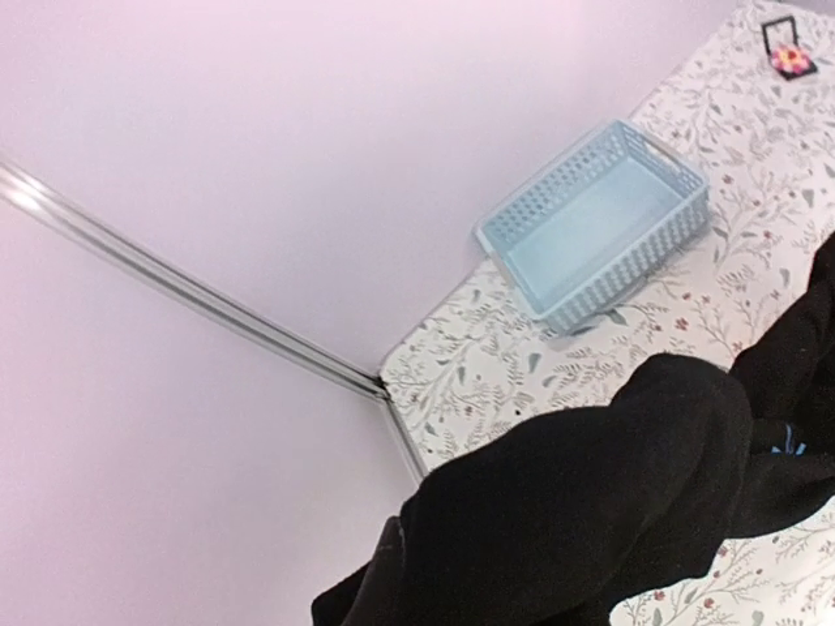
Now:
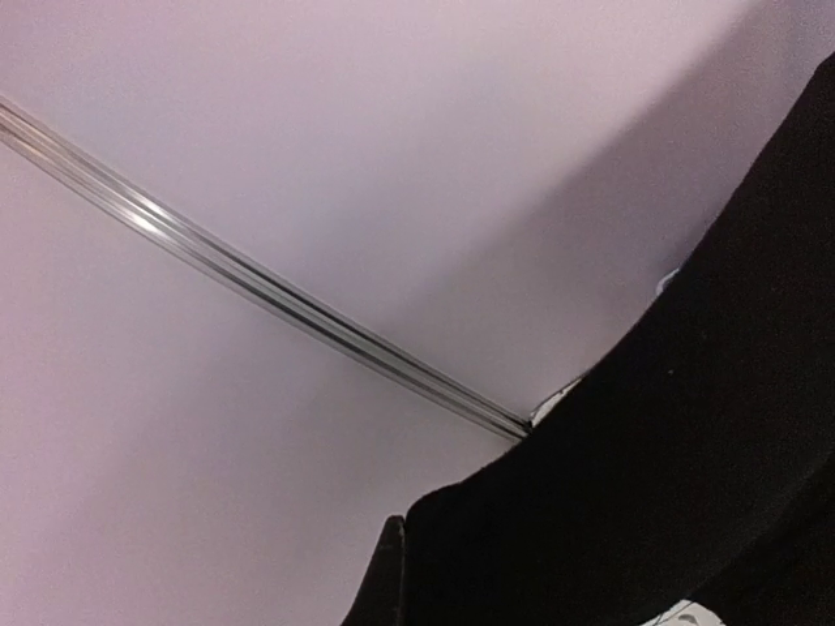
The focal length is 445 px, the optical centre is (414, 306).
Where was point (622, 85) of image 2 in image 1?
[424, 53]
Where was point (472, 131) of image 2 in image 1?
[294, 97]
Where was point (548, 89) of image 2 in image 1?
[358, 59]
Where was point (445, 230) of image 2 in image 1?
[275, 187]
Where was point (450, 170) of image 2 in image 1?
[276, 133]
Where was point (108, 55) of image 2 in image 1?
out of view
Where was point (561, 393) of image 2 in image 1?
[403, 345]
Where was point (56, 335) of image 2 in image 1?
out of view
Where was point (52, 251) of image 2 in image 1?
out of view
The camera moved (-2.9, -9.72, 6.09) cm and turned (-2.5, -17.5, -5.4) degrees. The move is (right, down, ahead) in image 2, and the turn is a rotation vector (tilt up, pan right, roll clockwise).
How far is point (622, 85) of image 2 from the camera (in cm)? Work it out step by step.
Same point in image 1: (424, 53)
Lens distortion: too large to triangulate
Depth: about 39.2 cm
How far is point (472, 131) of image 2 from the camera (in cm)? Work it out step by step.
Same point in image 1: (294, 97)
Lens distortion: too large to triangulate
Depth: about 42.0 cm
